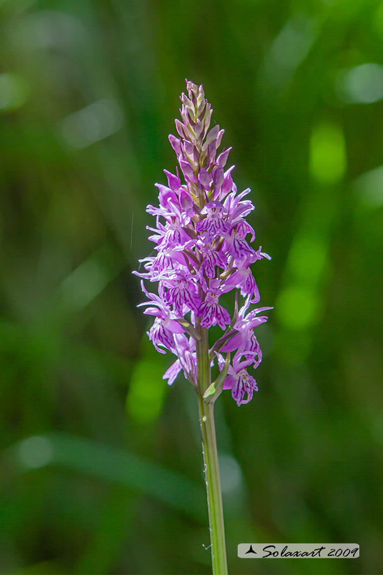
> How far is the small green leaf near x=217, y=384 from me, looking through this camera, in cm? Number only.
15.8
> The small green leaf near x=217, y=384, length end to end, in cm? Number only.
1.4
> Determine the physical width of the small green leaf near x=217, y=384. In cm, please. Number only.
0.3
